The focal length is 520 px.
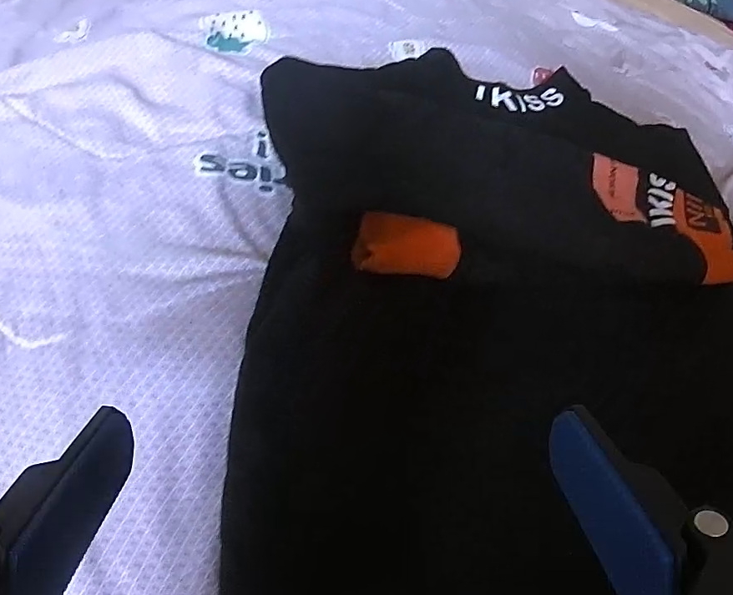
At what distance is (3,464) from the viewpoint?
166 millimetres

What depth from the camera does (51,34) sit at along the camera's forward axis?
0.334 meters

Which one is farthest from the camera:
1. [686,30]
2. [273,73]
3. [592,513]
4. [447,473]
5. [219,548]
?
[686,30]

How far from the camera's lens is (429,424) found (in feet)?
0.689

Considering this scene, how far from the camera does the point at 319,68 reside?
34.1cm

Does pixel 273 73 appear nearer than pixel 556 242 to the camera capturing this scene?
No

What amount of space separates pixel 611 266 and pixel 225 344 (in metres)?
0.226

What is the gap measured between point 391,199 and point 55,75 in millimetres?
260

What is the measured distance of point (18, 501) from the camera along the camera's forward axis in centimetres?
6.8

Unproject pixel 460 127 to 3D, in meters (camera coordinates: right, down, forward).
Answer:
(0.067, -0.119, 0.343)

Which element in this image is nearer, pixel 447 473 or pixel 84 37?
pixel 447 473

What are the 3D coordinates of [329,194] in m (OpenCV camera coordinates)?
(-0.019, -0.053, 0.262)

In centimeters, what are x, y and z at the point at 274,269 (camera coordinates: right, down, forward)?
(-4.5, -1.3, 24.9)

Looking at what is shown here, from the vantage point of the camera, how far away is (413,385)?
0.220m

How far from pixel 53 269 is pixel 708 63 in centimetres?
93.2

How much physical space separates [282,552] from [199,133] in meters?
0.250

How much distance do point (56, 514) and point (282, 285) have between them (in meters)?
0.173

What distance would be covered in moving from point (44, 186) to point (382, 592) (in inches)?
10.72

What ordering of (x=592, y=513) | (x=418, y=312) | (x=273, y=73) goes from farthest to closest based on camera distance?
1. (x=273, y=73)
2. (x=418, y=312)
3. (x=592, y=513)

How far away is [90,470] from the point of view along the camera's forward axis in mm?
87

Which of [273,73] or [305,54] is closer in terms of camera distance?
[273,73]

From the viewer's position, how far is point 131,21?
36.1 cm

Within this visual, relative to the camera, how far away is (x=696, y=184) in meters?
0.370
